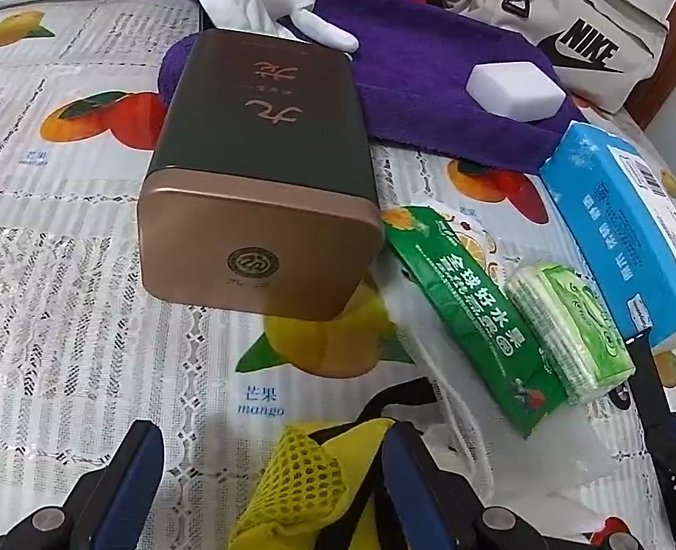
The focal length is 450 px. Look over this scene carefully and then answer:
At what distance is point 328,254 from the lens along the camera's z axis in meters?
0.154

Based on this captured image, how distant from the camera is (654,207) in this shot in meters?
0.250

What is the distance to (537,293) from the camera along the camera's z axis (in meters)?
0.208

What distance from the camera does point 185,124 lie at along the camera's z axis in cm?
14.5

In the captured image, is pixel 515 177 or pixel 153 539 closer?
pixel 153 539

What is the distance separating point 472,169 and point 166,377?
0.234m

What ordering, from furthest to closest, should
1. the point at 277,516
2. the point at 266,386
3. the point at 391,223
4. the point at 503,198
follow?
1. the point at 503,198
2. the point at 391,223
3. the point at 266,386
4. the point at 277,516

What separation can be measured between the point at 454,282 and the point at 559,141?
0.570ft

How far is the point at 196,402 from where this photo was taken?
0.151 meters

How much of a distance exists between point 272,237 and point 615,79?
573mm

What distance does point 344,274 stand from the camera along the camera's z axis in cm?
16.4

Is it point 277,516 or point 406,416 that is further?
point 406,416

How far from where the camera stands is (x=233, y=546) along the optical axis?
0.358 feet

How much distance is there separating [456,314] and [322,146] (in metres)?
0.096

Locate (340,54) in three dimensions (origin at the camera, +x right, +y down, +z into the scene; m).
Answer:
(0.004, -0.110, 0.208)

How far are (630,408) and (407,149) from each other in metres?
0.211

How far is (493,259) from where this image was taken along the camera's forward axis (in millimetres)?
247

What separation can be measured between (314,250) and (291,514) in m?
0.085

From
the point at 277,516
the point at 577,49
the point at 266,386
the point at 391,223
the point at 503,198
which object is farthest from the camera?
the point at 577,49

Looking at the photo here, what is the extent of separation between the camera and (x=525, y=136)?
288mm

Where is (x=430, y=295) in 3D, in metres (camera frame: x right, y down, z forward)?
(0.042, 0.009, 0.203)

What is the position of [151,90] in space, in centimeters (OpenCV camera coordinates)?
(-11.1, -11.7, 24.6)

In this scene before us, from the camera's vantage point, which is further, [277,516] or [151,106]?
[151,106]
